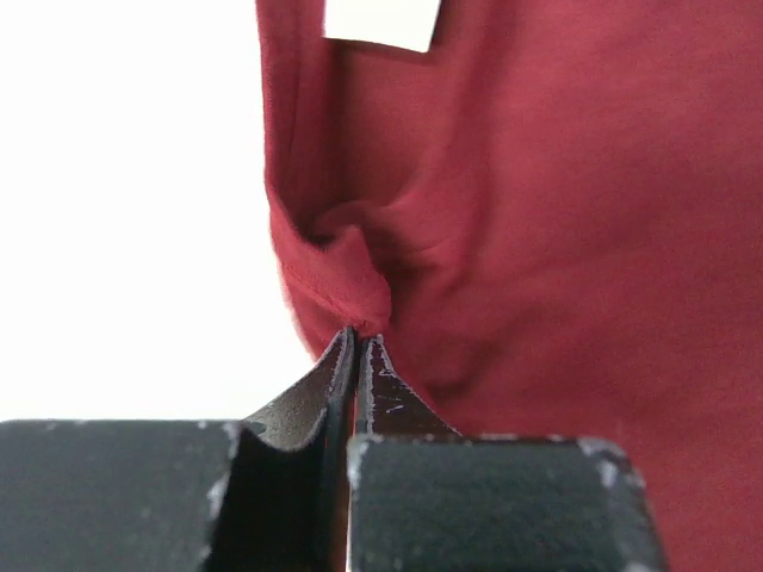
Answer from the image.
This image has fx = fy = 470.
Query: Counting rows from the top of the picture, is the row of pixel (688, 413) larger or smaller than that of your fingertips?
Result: Larger
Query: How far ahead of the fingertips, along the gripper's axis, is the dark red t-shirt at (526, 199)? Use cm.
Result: 4.1
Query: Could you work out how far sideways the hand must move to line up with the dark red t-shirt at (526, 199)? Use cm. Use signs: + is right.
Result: 5.4
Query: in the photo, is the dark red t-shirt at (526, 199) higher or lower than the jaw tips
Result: Higher
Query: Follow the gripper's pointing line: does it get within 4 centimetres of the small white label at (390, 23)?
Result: Nope
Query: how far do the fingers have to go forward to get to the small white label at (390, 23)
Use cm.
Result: 7.9
